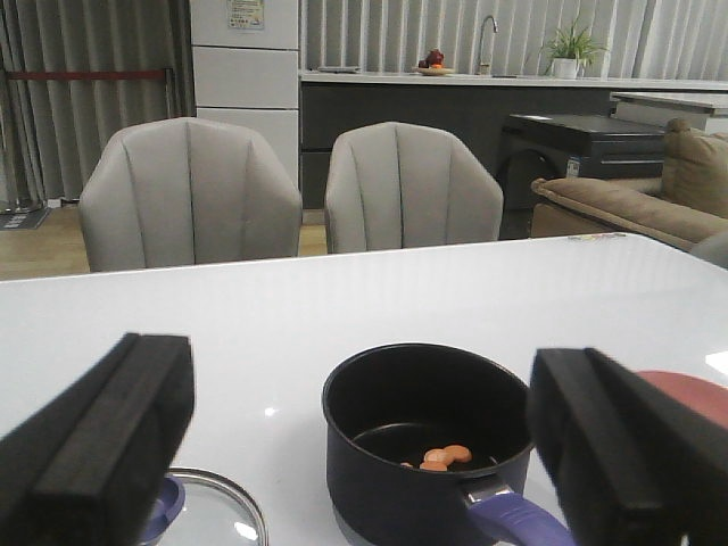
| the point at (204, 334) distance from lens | 27 in |
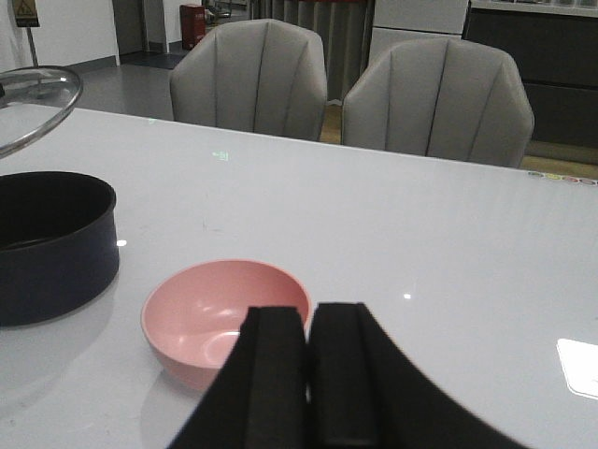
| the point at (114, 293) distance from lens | 18 in |
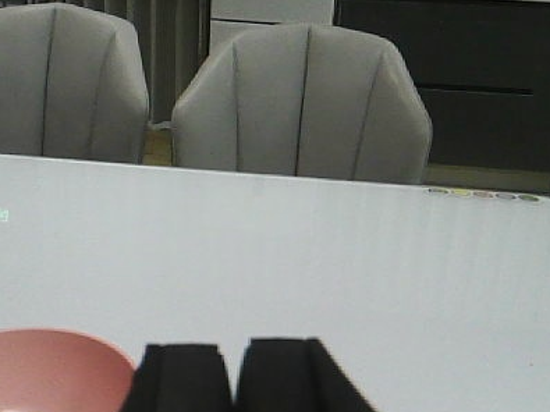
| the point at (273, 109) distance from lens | 53 in |
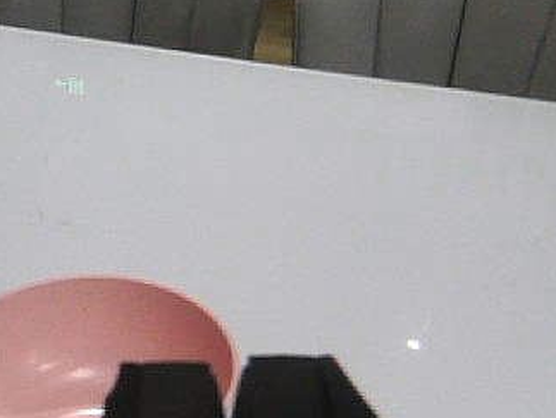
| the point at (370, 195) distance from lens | 26 in |
